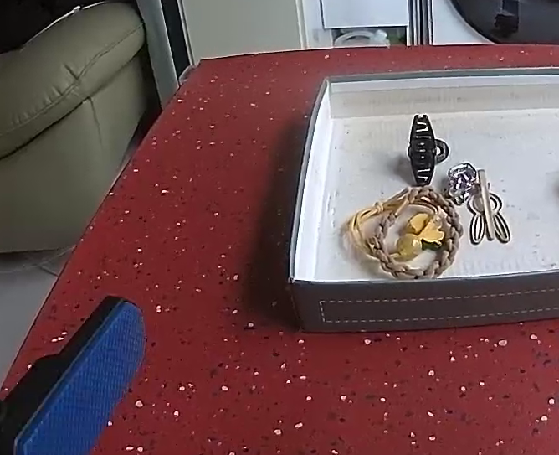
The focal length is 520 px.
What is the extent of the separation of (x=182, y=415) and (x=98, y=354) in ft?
0.47

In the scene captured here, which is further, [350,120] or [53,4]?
[53,4]

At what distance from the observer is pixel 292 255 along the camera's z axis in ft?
0.79

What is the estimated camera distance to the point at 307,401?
221 mm

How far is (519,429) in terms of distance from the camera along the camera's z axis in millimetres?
187

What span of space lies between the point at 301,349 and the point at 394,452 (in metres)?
0.07

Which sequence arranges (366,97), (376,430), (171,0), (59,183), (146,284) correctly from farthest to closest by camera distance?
(171,0)
(59,183)
(366,97)
(146,284)
(376,430)

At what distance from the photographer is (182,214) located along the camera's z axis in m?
0.34

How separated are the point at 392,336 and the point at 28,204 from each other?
918 millimetres

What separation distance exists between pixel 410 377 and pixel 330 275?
0.07m

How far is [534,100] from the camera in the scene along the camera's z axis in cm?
36.1

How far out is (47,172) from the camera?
918 mm

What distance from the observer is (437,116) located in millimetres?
378

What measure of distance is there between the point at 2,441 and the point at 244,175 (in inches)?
12.06

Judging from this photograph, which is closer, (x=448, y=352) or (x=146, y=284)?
(x=448, y=352)

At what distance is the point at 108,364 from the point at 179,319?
0.17 meters

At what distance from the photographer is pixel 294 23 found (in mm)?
998

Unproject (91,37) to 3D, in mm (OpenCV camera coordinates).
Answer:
(-374, -350, 906)

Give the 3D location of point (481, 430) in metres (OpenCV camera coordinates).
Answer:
(0.080, 0.087, 0.192)

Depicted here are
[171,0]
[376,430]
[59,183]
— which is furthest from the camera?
[171,0]

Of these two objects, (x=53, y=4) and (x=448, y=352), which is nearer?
(x=448, y=352)

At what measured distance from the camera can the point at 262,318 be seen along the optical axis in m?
0.26

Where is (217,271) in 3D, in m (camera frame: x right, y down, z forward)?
(-0.036, 0.026, 0.296)
